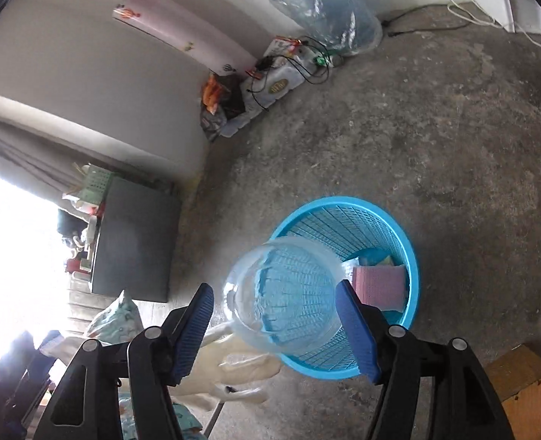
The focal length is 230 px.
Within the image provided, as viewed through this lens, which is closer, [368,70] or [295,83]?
[368,70]

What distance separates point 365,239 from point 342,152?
0.932 ft

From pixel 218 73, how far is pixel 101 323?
1038mm

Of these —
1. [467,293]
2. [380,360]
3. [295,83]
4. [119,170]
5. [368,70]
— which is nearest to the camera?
[380,360]

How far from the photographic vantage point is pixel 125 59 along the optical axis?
0.80 m

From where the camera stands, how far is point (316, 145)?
659 millimetres

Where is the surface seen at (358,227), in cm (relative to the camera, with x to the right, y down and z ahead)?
(14.6, 1.2, 36.7)

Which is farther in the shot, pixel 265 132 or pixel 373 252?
pixel 265 132

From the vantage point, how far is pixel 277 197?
2.331ft

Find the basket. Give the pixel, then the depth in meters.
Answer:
[412, 266], 0.218 meters

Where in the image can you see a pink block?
[380,285]

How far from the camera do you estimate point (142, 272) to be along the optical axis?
0.98m

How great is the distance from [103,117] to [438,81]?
1248mm

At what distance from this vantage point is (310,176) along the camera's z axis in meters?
0.64

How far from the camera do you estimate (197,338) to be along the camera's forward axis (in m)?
0.09

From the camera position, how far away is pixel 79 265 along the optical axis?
88.3 centimetres

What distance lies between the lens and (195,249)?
974 mm

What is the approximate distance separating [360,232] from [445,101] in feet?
1.41

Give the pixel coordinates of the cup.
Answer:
[283,301]

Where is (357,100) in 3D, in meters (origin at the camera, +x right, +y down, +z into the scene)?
(0.258, -0.360, 0.598)
